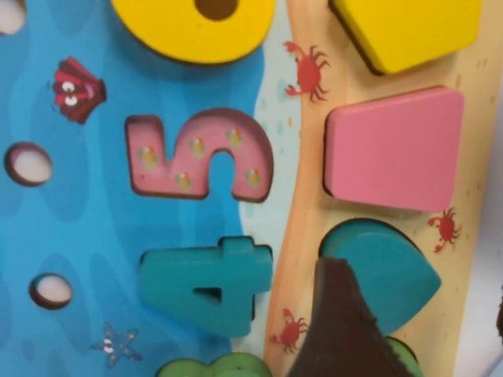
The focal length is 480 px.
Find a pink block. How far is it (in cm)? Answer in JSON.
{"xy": [393, 150], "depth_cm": 12.8}
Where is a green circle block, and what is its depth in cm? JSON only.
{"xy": [408, 356], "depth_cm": 15.7}
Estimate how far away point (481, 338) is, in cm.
16.1
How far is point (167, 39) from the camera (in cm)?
11.5
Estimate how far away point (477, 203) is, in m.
0.14
